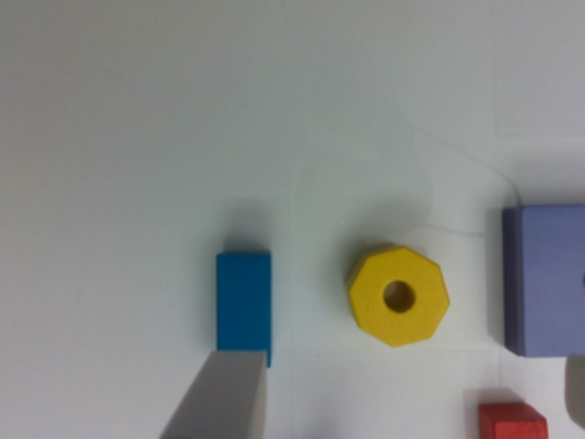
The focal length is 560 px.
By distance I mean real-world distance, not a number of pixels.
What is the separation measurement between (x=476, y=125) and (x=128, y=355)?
0.783ft

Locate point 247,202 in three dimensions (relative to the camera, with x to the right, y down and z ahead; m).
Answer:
(-0.027, -0.009, 0.323)

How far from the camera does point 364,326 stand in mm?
294

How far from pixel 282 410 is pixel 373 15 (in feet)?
0.761

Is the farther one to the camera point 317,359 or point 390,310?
point 317,359

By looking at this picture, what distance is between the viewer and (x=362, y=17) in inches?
12.64

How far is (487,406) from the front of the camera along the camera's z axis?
0.317 meters

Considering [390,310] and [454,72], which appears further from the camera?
[454,72]

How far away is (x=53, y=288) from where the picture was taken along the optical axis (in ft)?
1.070

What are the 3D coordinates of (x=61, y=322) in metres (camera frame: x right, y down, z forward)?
(-0.134, 0.061, 0.326)

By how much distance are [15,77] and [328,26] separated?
7.16 inches

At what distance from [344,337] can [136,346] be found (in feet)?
0.395

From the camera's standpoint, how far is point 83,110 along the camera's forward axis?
1.065ft

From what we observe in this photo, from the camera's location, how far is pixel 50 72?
0.325 m

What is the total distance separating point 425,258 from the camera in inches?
11.53

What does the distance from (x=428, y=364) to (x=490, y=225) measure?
0.087m

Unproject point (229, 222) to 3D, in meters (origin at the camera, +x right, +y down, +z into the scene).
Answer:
(-0.037, 0.003, 0.323)

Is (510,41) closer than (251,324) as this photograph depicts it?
No

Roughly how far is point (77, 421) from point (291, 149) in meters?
0.200

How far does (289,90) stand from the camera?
0.322 m

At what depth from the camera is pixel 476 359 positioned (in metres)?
0.321
